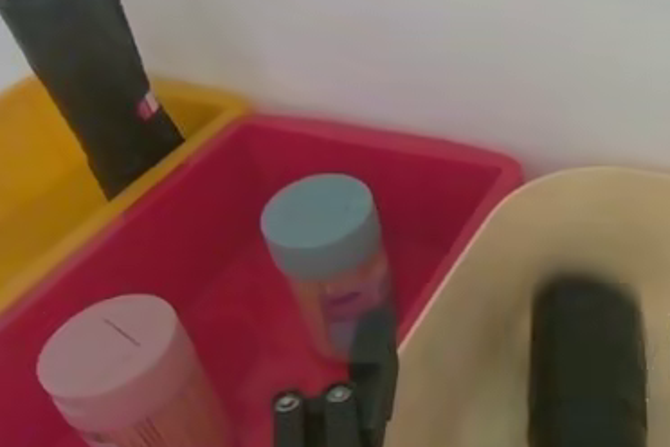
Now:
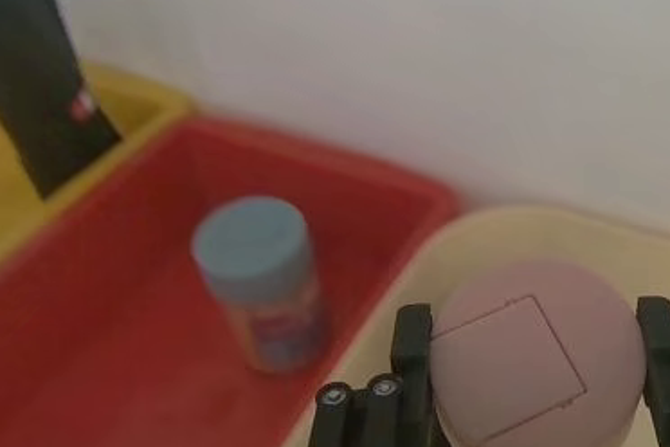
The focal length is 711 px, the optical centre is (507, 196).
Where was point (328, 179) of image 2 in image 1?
[389, 163]
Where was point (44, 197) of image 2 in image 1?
[110, 197]
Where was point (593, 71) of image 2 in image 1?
[656, 11]
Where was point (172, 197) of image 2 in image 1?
[234, 196]
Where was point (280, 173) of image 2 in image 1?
[340, 163]
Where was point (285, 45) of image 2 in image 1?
[340, 32]
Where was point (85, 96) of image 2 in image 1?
[149, 96]
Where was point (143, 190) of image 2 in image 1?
[206, 187]
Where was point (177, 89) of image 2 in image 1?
[235, 93]
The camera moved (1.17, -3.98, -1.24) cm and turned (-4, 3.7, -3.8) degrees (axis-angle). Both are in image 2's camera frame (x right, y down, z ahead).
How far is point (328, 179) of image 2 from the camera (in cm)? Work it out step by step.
Same point in image 1: (389, 163)
Lens distortion: small
Corrected for the turn = (389, 163) rotated by (4, -3.7, 3.8) degrees = (345, 103)
Disparity in y = 103 - 179 = -76 px
Pixels from centre = 103 - 196 = -93 px
Depth = (focal length * move down - pixels from centre * move ahead) / disparity = (711 * (-3.98) - (-93) * (-1.24)) / (-76) = (-2829.78 - 115.32) / (-76) = -2945.1 / (-76) = 38.8 cm
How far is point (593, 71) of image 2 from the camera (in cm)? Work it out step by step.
Same point in image 1: (656, 11)
Lens distortion: small
Corrected for the turn = (656, 11) rotated by (4, -3.7, 3.8) degrees = (625, -32)
Disparity in y = -32 - 71 = -103 px
Pixels from centre = -32 - 196 = -228 px
Depth = (focal length * move down - pixels from centre * move ahead) / disparity = (711 * (-3.98) - (-228) * (-1.24)) / (-103) = (-2829.78 - 282.72) / (-103) = -3112.5 / (-103) = 30.2 cm
